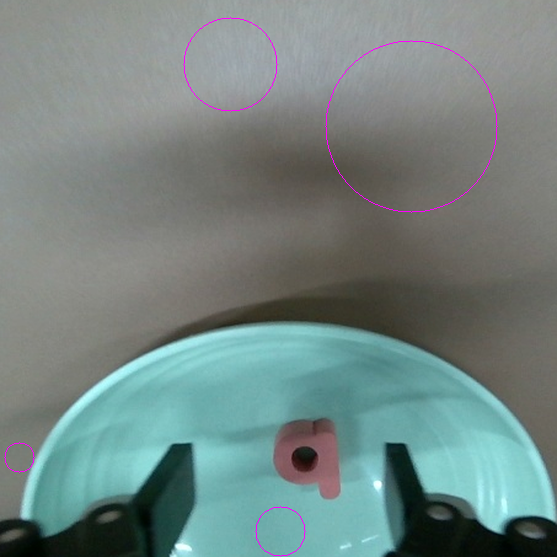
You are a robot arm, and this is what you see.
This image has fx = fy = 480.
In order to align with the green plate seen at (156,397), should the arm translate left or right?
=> Left
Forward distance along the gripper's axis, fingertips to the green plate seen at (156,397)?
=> 1.0 centimeters
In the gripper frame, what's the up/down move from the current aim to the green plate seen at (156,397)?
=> Up: 2.0 centimeters
